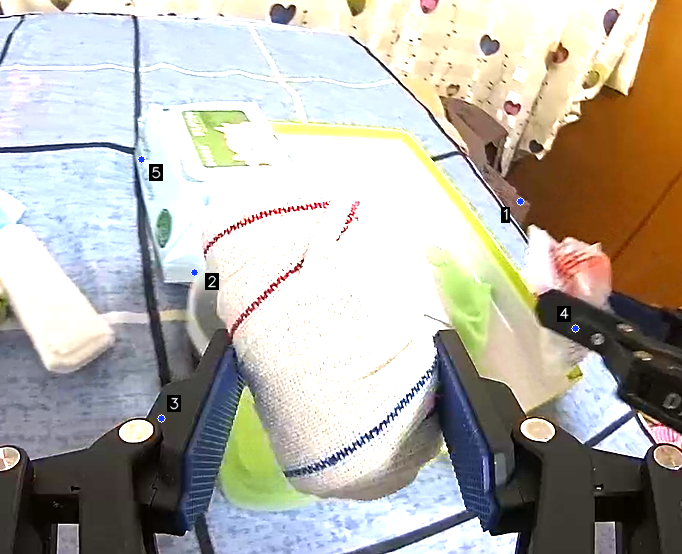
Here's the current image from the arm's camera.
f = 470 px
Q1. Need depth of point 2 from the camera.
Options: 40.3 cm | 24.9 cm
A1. 24.9 cm

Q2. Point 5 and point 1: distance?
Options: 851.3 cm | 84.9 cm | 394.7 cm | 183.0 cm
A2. 84.9 cm

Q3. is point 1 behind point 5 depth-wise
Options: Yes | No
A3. Yes

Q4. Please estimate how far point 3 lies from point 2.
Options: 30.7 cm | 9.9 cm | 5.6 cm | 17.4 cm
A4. 17.4 cm

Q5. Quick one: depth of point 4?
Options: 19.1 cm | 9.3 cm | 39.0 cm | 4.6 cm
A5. 19.1 cm

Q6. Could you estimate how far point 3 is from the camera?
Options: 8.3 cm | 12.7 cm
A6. 8.3 cm

